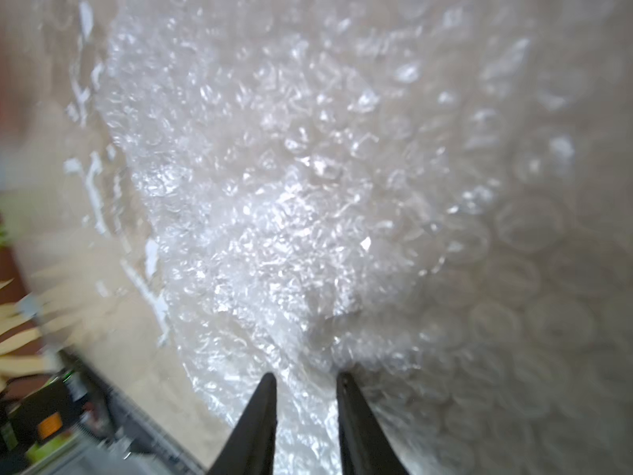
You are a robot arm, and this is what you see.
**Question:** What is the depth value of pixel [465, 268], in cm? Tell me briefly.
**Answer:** The camera is 6.3 cm from pixel [465, 268].

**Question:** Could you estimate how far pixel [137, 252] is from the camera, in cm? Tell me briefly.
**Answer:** 16.5 cm.

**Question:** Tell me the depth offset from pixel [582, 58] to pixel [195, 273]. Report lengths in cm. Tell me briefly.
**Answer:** About 8.3 cm further away.

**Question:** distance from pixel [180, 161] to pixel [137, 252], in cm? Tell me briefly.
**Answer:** I get 8.6 cm.

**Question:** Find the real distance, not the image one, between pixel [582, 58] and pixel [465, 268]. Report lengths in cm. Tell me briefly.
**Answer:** My estimate is 4.0 cm.

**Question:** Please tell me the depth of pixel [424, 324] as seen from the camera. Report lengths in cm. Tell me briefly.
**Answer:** It's about 7.0 cm away.

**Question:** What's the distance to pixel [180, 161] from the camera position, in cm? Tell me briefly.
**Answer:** Maybe 11.2 cm.

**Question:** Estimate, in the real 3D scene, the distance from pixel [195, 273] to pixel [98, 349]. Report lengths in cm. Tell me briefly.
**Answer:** 25.3 cm

